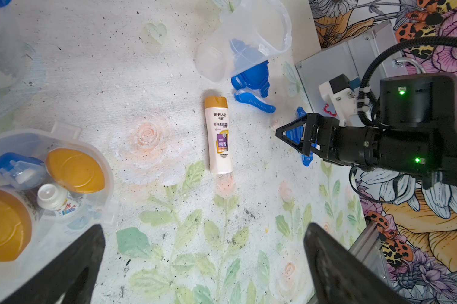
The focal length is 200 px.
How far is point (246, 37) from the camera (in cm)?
25.2
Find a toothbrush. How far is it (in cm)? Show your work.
Position in the image: (19, 169)
Edge pixels: (17, 189), (25, 156)
Size in the image = √((25 - 17)² + (189 - 156)²) = 34 px
Real size ≈ 2.2 cm
Depth = focal length · real size / size in the image = 200 · 2.2 / 34 = 12.9 cm
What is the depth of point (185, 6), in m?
0.363
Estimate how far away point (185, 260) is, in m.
0.290
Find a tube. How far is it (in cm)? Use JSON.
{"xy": [55, 199], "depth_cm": 14.9}
